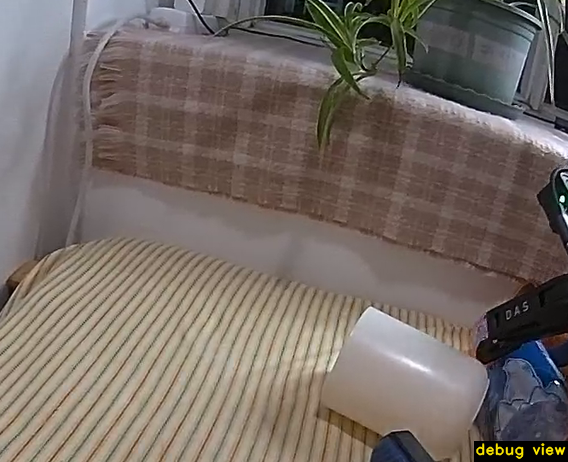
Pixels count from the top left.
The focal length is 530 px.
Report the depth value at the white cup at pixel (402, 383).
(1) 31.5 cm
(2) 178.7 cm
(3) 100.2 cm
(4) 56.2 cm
(1) 31.5 cm
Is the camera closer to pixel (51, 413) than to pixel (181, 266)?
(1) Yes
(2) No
(1) Yes
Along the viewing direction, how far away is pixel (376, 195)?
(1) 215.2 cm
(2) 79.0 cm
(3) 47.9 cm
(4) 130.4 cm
(3) 47.9 cm
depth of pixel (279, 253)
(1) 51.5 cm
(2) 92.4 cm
(1) 51.5 cm
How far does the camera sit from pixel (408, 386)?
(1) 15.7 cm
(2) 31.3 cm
(2) 31.3 cm
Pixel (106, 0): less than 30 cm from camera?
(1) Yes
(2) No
(2) No
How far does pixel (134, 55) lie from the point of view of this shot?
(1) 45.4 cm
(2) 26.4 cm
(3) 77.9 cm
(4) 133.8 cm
(1) 45.4 cm
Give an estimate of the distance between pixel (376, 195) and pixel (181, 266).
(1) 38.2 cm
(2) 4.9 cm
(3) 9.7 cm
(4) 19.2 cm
(4) 19.2 cm
